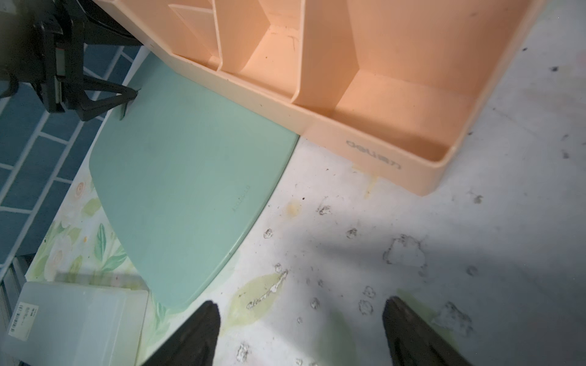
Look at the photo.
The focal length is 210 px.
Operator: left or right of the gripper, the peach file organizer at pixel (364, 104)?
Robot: Right.
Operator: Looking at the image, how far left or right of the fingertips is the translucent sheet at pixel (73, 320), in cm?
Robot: Left by 22.7 cm.
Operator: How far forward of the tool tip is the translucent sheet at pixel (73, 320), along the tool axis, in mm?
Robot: 67 mm.
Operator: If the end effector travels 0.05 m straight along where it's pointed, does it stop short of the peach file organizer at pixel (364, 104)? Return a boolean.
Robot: True
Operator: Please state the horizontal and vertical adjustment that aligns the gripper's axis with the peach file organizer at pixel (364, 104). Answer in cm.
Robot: Right by 5.2 cm / up by 7.1 cm.
